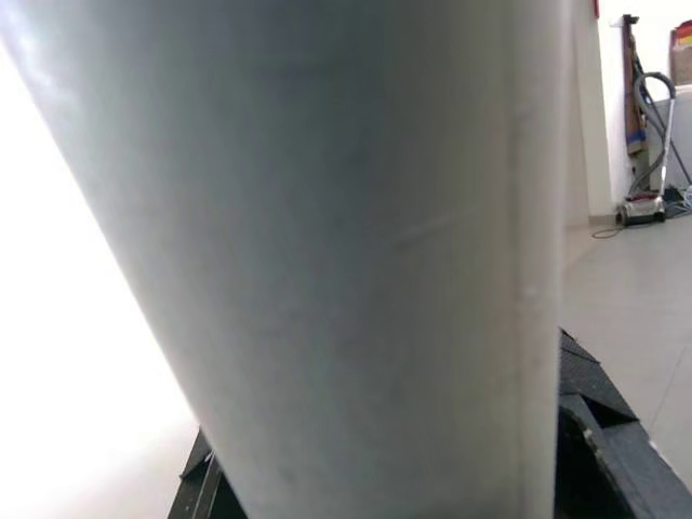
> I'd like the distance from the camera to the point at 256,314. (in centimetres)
Maybe 4.9 cm.
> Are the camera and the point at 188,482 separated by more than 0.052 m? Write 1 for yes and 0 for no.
1
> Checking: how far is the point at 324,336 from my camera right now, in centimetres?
That's 5.0 cm.
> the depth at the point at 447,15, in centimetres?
Roughly 4.2 cm from the viewpoint.
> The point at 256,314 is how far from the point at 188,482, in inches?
That's roughly 1.8 in.
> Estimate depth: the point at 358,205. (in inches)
Depth: 1.8 in.
